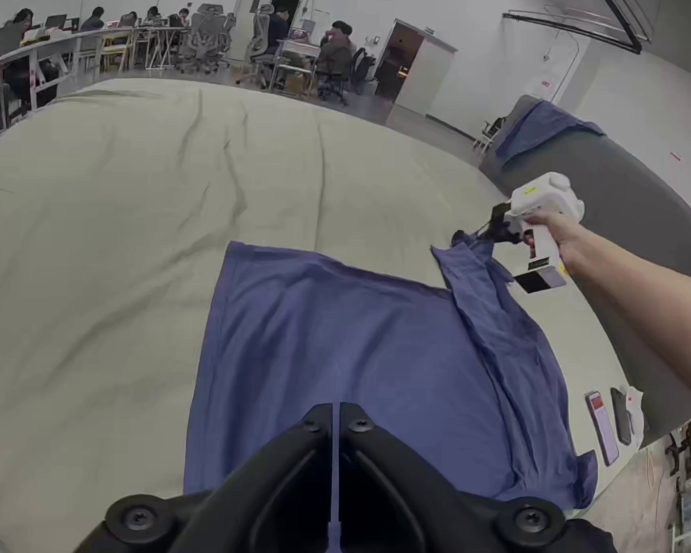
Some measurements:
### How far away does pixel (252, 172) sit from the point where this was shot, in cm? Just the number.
48.2

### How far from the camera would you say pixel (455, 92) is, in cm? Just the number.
597.0

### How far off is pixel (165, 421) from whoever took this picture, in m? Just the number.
0.181

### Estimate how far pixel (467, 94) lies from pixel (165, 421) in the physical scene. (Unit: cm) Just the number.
841.0

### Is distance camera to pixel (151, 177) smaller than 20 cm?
no

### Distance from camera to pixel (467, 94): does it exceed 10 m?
no

